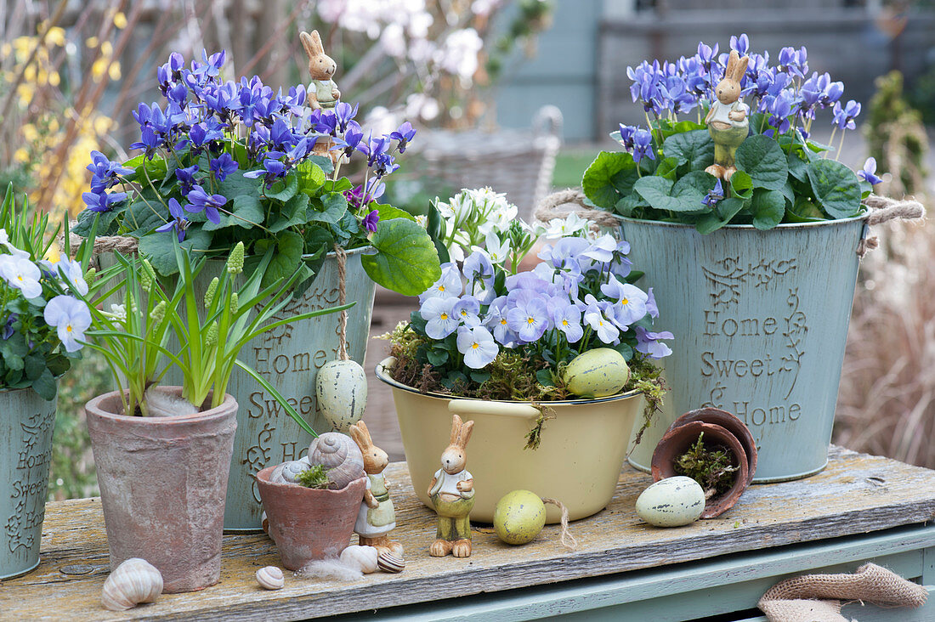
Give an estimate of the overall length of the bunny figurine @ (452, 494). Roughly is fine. 97 millimeters.
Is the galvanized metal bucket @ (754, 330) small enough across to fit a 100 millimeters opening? No.
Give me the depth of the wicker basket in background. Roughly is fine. 2434 millimeters.
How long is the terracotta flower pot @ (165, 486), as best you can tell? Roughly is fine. 140 millimeters.
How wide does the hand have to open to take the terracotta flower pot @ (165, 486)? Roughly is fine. 85 millimeters.
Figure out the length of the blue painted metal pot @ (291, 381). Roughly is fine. 229 millimeters.
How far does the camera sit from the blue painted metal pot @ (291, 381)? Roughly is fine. 1047 millimeters.
